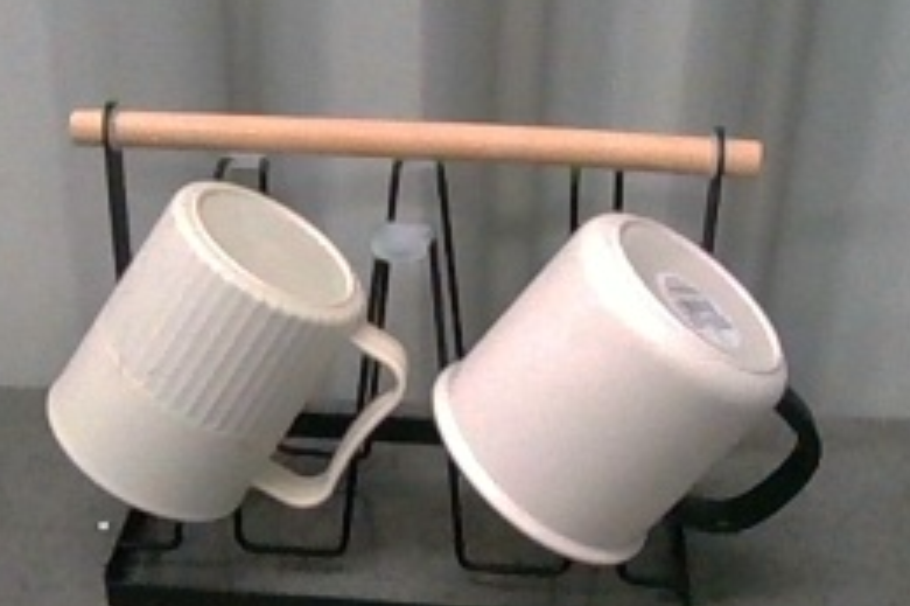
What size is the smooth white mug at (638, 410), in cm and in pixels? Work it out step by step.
Physical span ≈ 11.1 cm
Edge pixels: (524, 532), (748, 295)
Span in pixels = √((748 - 524)² + (532 - 295)²) = 326 px
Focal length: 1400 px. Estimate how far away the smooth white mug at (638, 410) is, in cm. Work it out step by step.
Distance from the camera = focal length × physical span / span in pixels = 1400 × 11.1 / 326 = 47.7 cm
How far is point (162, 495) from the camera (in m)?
0.488
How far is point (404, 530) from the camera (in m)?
0.583
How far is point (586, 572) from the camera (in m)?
0.561
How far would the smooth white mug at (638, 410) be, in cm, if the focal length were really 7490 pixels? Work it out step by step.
Distance from the camera = focal length × physical span / span in pixels = 7490 × 11.1 / 326 = 255.0 cm
